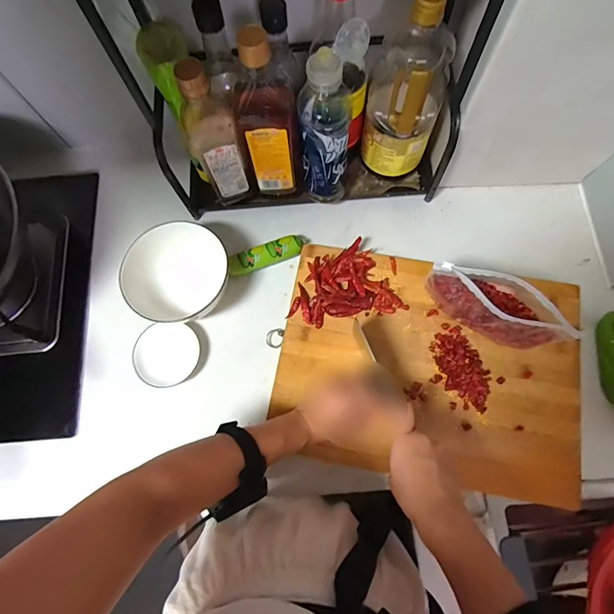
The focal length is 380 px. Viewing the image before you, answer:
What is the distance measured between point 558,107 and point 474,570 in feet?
1.75

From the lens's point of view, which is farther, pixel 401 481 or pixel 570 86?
pixel 570 86

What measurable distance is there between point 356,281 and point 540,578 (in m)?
0.58

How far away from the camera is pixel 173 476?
345 mm

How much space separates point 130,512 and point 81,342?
14.19 inches

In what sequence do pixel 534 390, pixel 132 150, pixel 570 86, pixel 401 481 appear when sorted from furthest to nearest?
pixel 132 150, pixel 534 390, pixel 570 86, pixel 401 481

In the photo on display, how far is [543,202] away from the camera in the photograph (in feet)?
2.02

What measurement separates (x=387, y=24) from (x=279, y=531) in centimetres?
62.0

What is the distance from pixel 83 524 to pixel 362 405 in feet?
1.12

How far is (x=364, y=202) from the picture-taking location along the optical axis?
624 mm

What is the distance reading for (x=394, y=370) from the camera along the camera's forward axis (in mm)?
539

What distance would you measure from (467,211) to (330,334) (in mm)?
314

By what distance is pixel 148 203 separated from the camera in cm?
66.2

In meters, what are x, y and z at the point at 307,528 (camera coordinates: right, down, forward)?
(0.001, 0.227, 0.391)

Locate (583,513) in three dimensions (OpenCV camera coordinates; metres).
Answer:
(0.401, 0.299, 0.552)

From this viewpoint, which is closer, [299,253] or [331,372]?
[331,372]

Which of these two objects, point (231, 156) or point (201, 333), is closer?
point (231, 156)

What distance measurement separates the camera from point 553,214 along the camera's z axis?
2.006 ft

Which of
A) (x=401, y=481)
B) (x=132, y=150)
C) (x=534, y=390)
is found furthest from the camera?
(x=132, y=150)

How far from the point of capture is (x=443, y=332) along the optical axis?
548mm

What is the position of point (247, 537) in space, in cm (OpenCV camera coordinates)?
(-6.0, 23.5, 38.7)

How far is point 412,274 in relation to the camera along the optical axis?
0.58 metres

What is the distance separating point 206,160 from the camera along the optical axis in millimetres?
510
